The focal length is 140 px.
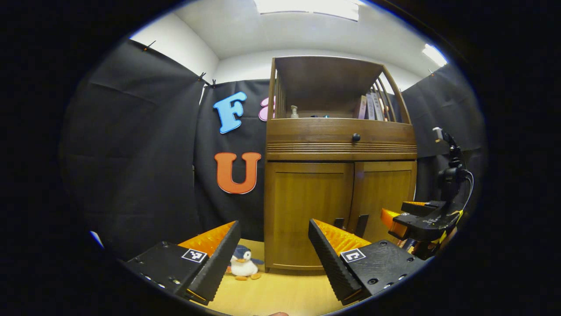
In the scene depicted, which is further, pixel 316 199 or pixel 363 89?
pixel 363 89

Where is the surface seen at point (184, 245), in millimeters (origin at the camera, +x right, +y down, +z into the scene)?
(-74, 76, 69)

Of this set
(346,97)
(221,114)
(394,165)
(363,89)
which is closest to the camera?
(394,165)

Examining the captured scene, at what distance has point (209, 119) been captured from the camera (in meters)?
0.867

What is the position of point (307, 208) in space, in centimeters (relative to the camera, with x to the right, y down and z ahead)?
(8.4, 16.5, 39.2)

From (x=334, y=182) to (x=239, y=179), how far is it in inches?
23.98

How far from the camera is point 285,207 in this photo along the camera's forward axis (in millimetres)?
400

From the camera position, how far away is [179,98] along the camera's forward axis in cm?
63.6

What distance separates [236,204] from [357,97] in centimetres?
111.2

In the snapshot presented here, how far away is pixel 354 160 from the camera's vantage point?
0.380 metres

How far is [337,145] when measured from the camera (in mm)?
391

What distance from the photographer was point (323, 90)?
2.414ft

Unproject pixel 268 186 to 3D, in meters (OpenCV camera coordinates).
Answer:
(-0.034, 0.091, 0.409)

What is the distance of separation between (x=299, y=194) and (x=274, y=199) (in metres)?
0.077

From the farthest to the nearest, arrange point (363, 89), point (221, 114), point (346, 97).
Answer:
point (221, 114) → point (346, 97) → point (363, 89)

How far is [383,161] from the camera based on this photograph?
1.197 feet

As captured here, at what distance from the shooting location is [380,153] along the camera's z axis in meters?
0.360

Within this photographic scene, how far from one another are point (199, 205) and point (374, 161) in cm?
101.3

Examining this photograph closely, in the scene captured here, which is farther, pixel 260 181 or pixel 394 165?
pixel 260 181

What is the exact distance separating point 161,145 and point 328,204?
842 millimetres

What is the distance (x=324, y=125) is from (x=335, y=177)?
0.596 ft

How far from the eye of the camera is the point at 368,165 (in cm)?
37.2
